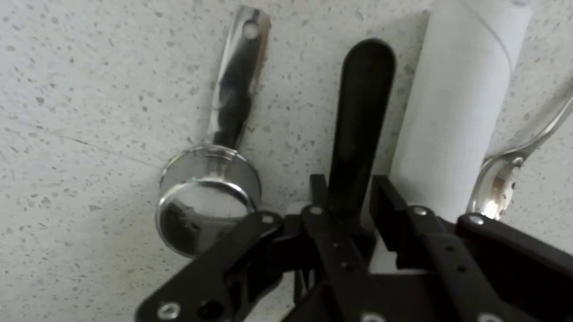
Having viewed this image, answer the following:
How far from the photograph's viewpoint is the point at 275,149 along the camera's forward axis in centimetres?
18.1

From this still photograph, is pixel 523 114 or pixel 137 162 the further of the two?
pixel 523 114

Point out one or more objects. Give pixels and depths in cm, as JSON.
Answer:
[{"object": "silver scoop", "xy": [208, 199], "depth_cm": 14.7}, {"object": "black spoon", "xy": [365, 108], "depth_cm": 16.0}, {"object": "metal spoon", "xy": [496, 183], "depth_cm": 20.4}, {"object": "white tube", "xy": [451, 108], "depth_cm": 15.4}]

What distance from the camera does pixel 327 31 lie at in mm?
162

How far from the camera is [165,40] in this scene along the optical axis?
0.151 m

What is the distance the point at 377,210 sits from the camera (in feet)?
0.531

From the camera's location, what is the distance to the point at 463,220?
0.121 metres

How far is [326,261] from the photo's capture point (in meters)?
0.090

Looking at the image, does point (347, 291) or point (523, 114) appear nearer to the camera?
point (347, 291)

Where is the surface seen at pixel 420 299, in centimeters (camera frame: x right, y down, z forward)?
(3.4, 3.6, 8.5)

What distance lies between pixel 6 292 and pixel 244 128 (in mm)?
177

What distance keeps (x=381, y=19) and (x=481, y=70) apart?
0.052m

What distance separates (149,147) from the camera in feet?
0.547

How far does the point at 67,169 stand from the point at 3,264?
0.079 meters

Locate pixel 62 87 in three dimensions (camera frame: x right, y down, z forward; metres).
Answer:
(-0.104, -0.034, 0.150)

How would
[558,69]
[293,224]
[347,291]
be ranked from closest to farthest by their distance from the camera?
[347,291] < [293,224] < [558,69]

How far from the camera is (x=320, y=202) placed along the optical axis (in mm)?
136

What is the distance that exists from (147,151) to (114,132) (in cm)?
1.7
